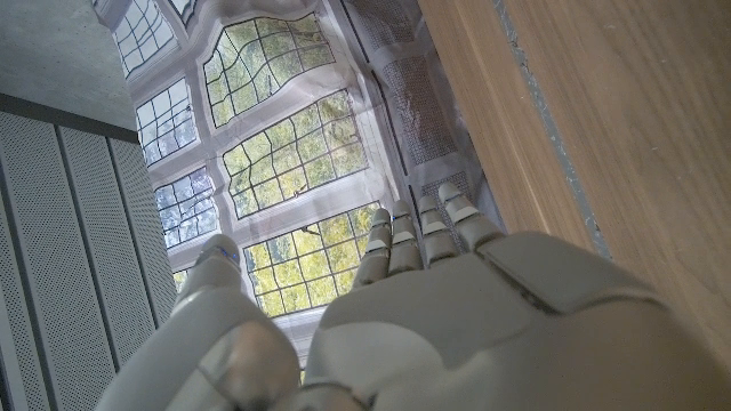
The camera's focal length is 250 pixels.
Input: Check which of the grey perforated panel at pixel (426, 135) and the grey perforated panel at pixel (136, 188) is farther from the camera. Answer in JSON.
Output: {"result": "grey perforated panel at pixel (136, 188)"}
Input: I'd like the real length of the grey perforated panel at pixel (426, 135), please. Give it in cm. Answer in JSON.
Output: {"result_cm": 19.8}
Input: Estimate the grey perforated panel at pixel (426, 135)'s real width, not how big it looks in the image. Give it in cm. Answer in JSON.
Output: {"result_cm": 8.7}
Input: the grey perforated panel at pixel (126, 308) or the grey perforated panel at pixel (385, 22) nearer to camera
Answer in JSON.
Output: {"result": "grey perforated panel at pixel (385, 22)"}
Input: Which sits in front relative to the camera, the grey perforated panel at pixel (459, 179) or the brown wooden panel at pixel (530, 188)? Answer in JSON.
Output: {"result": "brown wooden panel"}
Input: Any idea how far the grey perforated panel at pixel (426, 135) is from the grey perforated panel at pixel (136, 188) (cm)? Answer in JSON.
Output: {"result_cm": 161.0}
